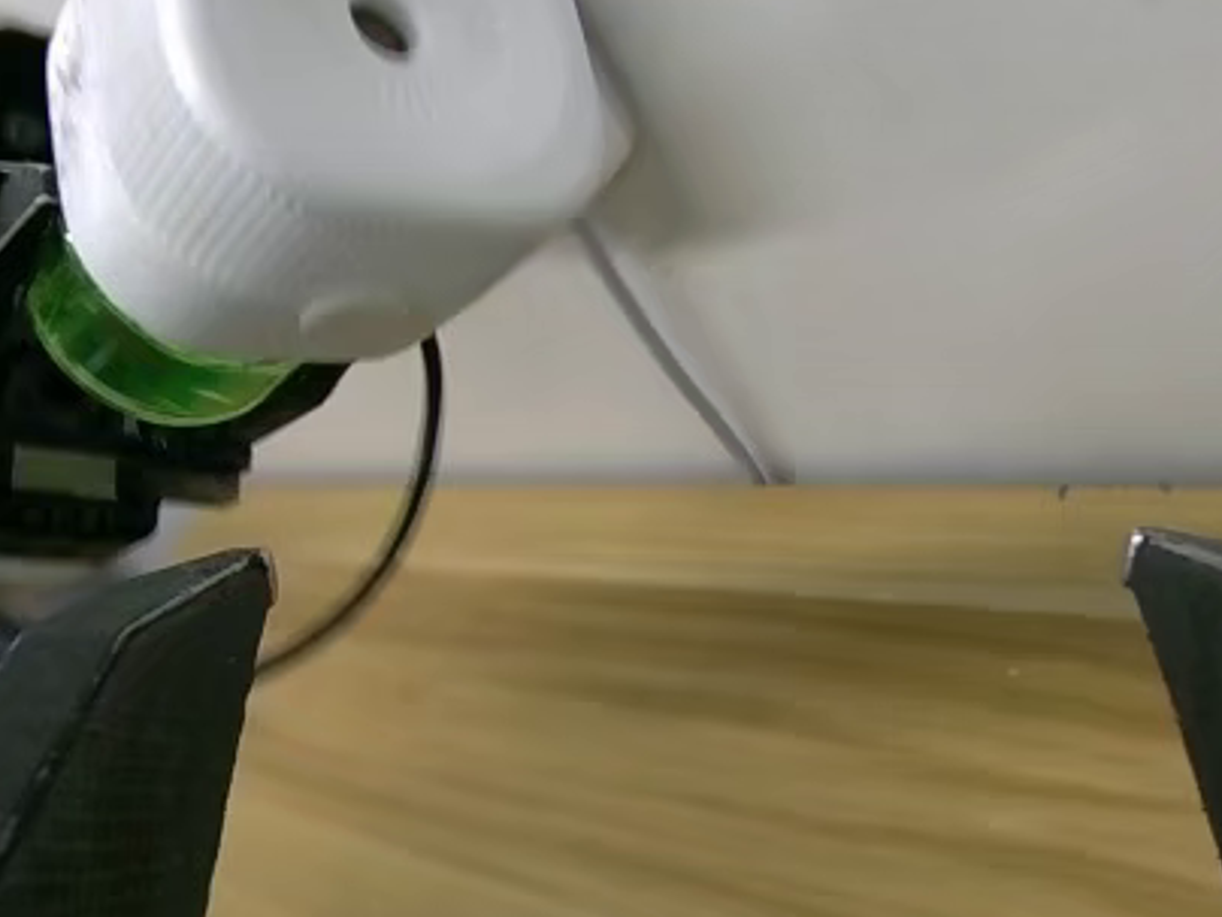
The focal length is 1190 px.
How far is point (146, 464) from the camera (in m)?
0.218
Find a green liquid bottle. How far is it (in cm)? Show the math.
Position in the image: (113, 361)
Endpoints: (29, 292), (247, 410)
Span in pixels = √((247 − 29)² + (410 − 292)²) = 248 px
Real span ≈ 3.9 cm
Distance = focal length × real span ÷ span in pixels = 1190 × 3.9 ÷ 248 = 18.7 cm
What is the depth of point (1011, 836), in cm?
34.3
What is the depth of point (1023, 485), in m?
0.436
